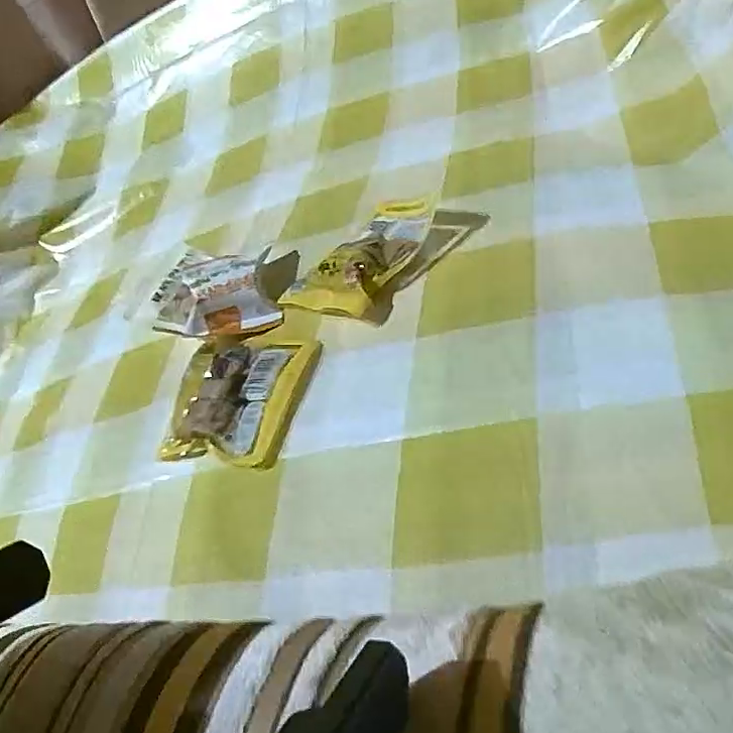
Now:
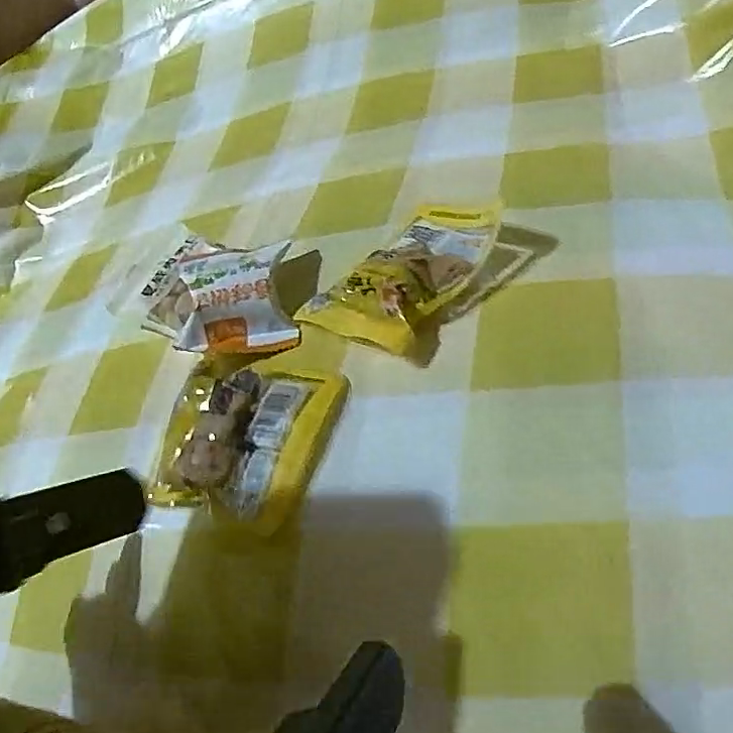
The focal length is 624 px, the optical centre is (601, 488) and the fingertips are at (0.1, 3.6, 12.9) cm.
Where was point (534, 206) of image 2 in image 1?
[472, 192]
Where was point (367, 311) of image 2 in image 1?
[334, 288]
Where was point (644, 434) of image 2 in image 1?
[553, 351]
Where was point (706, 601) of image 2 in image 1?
[603, 473]
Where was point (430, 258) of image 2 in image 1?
[383, 242]
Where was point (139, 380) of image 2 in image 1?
[153, 369]
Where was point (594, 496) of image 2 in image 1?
[512, 403]
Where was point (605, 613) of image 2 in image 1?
[520, 490]
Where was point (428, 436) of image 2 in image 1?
[383, 375]
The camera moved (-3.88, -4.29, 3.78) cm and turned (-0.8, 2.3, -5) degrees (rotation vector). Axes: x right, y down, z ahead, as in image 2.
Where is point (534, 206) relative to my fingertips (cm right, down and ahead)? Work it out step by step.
Same point in image 1: (472, 192)
Lens distortion: too large to triangulate
Estimated depth ≈ 27.7 cm
Right of the camera ≈ -3.2 cm
Down from the camera ≈ -13.6 cm
Offset = (right, down, depth) - fingertips = (-3.2, -13.6, 27.7) - (0.1, 3.6, 12.9) = (-3.3, -17.2, 14.8) cm
Between the fingers? no
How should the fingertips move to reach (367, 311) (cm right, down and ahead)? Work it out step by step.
Same point in image 1: (334, 288)
Lens distortion: too large to triangulate
Estimated depth ≈ 22.9 cm
Right of the camera ≈ -9.3 cm
Down from the camera ≈ -7.1 cm
Offset = (right, down, depth) - fingertips = (-9.3, -7.1, 22.9) - (0.1, 3.6, 12.9) = (-9.4, -10.7, 10.0) cm
Between the fingers? no
